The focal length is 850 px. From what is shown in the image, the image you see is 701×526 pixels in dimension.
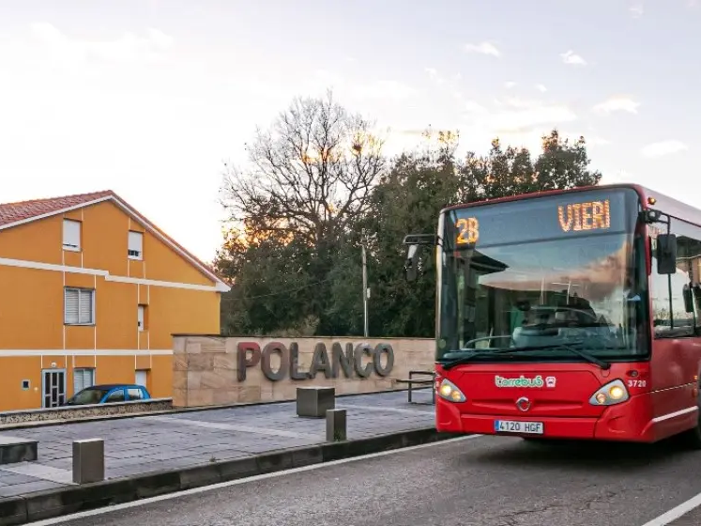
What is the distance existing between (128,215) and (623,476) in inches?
1335

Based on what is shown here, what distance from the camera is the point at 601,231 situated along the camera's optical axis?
8597 millimetres

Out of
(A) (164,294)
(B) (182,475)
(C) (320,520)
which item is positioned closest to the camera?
(C) (320,520)

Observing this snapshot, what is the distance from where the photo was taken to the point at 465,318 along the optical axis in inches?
359

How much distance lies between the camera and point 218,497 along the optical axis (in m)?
7.79

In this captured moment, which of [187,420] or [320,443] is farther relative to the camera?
[187,420]

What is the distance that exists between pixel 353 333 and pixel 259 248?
830cm

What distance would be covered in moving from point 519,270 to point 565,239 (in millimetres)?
576

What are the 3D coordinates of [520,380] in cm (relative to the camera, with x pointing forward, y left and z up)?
(864, -174, -121)

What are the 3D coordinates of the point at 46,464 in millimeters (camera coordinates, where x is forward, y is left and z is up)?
(9065, 3236, -2143)

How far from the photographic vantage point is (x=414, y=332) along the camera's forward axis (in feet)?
147

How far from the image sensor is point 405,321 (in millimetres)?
44644

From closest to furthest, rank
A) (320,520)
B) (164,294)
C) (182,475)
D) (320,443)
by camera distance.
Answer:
(320,520), (182,475), (320,443), (164,294)

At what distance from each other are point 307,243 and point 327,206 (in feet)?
8.38

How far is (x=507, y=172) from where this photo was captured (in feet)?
147

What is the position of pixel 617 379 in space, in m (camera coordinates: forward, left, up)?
(8.16, -2.59, -1.13)

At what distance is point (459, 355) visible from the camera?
29.7ft

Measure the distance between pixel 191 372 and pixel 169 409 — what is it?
1.13 m

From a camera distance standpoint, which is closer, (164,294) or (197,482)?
(197,482)

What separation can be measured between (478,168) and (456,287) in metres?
37.2

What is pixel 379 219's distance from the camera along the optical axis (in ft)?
152

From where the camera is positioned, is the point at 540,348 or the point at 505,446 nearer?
the point at 540,348

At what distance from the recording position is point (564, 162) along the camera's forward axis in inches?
1800
